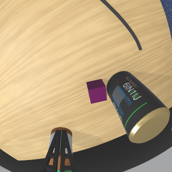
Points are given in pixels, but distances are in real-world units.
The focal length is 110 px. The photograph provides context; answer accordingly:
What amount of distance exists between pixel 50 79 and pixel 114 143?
201.1 centimetres

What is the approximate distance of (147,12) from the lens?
0.154 m

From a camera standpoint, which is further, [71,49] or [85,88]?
[85,88]

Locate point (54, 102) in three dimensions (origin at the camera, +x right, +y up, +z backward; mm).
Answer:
(-68, -37, -224)

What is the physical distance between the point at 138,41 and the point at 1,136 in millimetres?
491

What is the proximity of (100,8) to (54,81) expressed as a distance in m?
0.157

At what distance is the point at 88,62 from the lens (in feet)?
0.628

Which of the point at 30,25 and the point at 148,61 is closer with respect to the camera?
the point at 30,25

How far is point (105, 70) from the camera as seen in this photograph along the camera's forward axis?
0.202 m

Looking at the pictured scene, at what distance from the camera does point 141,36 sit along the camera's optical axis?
0.581ft

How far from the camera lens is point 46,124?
0.831 feet

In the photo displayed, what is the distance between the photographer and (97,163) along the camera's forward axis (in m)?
2.205

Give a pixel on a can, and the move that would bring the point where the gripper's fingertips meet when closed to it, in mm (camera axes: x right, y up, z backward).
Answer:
[137,107], offset (89, 25, -8)

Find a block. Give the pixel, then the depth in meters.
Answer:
[96, 91], 0.185 meters

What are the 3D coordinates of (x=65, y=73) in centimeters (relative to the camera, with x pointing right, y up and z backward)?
(-3.7, 2.2, -19.6)

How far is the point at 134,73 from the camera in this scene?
0.700 ft

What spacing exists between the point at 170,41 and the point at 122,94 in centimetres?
18.9

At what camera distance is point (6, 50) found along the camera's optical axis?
0.513 feet

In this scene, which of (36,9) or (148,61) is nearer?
(36,9)
